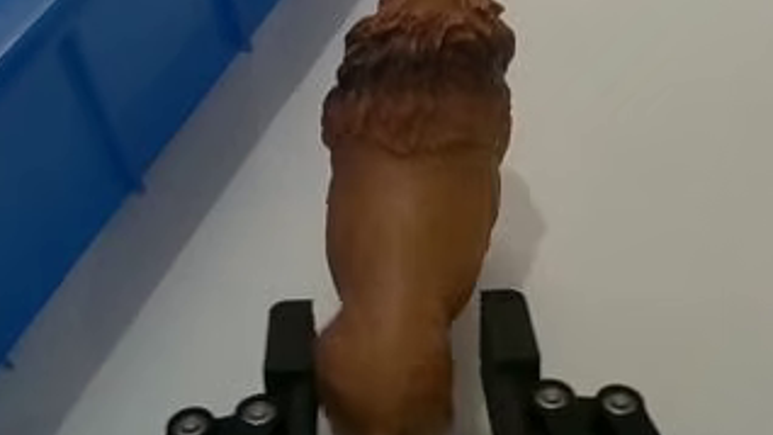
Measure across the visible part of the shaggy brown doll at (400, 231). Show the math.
True size ~ 2.9 cm
Endpoints: (327, 220), (488, 245)
Size in pixels = sqrt((488 - 327)**2 + (245 - 220)**2) = 163 px
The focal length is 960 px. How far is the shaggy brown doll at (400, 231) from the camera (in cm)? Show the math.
Depth = focal length * true size / size in pixels = 960 * 2.9 / 163 = 17.1 cm
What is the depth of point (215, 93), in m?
0.240
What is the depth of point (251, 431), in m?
0.144
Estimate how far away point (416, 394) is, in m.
0.152
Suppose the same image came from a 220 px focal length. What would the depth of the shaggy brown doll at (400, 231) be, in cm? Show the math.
Depth = focal length * true size / size in pixels = 220 * 2.9 / 163 = 3.9 cm
